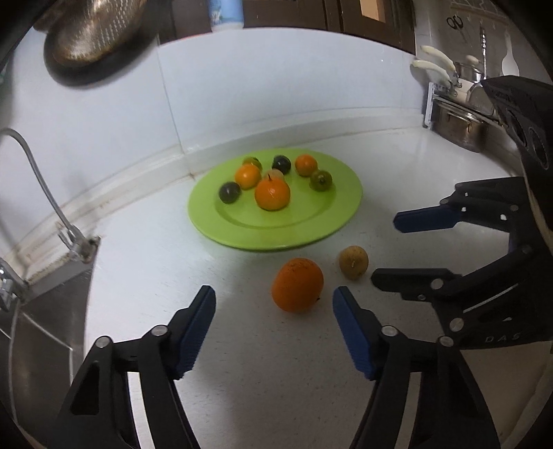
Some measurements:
Q1. Can you tell me which is farther away, the small tan fruit @ x=353, y=261 or the green plate @ x=277, y=238?
A1. the green plate

Q2. Give me the depth of the orange @ x=297, y=285. Roughly is fine.
A2. about 14 cm

Q3. What's the camera depth reading for the surface at x=253, y=355? Roughly is fine.
A3. about 14 cm

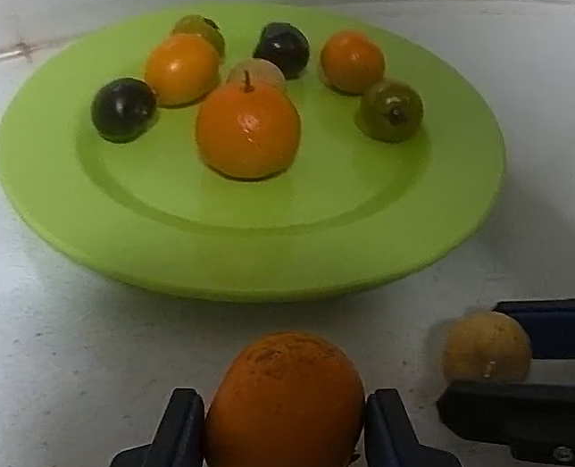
Q4. Can you tell me which is farther away, the orange @ x=283, y=419 or the green plate @ x=381, y=231?
A4. the green plate

Q5. Give me the depth of the surface at x=328, y=377. Roughly is fine.
A5. about 11 cm

Q6. What's the camera depth reading for the surface at x=345, y=301? Roughly is fine.
A6. about 18 cm

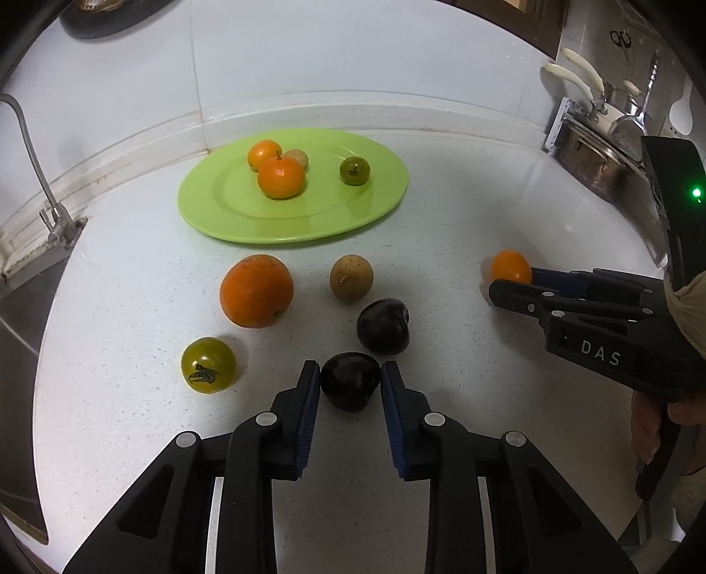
Q7. Can you tell me which is farther away, the surface at x=425, y=308 or the green plate @ x=380, y=203?
A7. the green plate @ x=380, y=203

Q8. Give me the depth of the tan round fruit @ x=352, y=278. Roughly is fine.
A8. about 15 cm

Q9. What's the camera depth reading for the green tomato @ x=208, y=364? Roughly is fine.
A9. about 11 cm

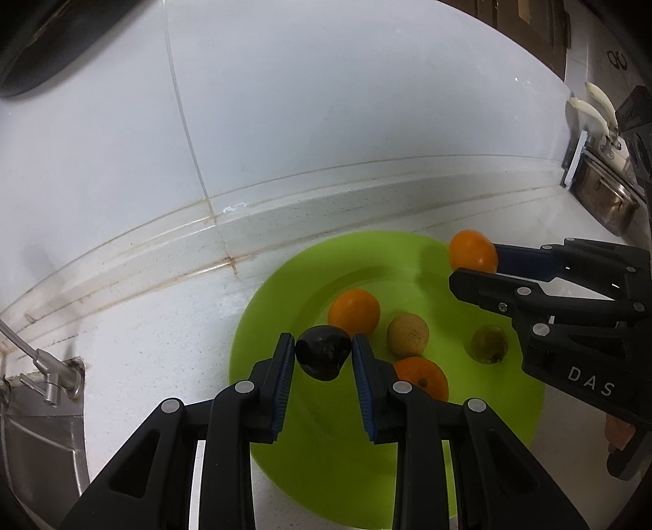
Q10. Can you tell me which is farther away, the greenish fruit @ x=489, y=343 or the lime green plate @ x=277, y=294?
A10. the lime green plate

Q11. Give me the depth of the surface at x=125, y=242. Roughly is fine.
A11. about 18 cm

Q12. What's the camera depth reading for the dark purple fruit @ x=323, y=357? Roughly is fine.
A12. about 11 cm

